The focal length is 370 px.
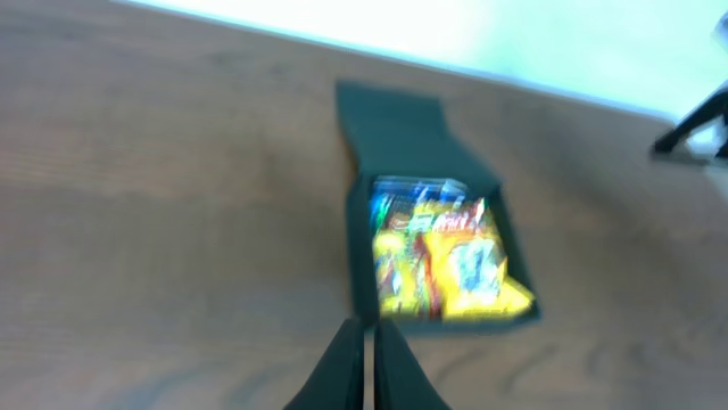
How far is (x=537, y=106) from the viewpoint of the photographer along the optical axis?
76.8 centimetres

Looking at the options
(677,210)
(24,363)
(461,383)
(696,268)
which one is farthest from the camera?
(677,210)

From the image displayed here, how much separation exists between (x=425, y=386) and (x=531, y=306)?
418 millimetres

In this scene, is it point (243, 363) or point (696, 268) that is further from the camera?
point (696, 268)

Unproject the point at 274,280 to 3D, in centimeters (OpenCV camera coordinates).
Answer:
(-10.4, 8.5, 41.8)

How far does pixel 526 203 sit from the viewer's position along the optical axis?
607 millimetres

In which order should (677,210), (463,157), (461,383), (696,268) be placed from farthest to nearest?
(677,210) > (696,268) > (463,157) > (461,383)

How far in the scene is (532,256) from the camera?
552mm

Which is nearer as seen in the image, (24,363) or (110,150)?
(24,363)

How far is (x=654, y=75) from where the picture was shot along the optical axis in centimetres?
81.4

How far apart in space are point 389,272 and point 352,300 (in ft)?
0.183

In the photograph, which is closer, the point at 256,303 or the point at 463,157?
the point at 256,303

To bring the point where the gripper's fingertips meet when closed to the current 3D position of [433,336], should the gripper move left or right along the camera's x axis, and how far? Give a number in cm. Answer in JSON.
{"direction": "right", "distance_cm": 8.2}

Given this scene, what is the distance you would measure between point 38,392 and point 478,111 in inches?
27.84

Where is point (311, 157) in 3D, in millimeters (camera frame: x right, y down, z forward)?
(-78, -67, 522)

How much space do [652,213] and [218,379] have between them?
784 mm

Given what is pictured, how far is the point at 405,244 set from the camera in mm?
450

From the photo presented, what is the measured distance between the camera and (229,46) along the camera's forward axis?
0.587 meters

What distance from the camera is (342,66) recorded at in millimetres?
645

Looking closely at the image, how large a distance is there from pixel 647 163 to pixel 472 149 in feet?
1.466

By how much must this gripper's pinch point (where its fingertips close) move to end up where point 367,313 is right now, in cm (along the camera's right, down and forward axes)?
(0.2, 8.2, 29.8)

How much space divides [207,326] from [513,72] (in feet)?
2.417

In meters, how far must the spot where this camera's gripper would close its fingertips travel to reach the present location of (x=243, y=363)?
0.322

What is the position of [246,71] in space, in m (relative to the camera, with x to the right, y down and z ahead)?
(-0.186, -0.207, 0.569)

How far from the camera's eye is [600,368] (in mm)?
488

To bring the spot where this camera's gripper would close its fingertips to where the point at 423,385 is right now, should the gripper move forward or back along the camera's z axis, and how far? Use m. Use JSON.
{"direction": "back", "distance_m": 0.034}

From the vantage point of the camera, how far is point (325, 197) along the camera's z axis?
495mm
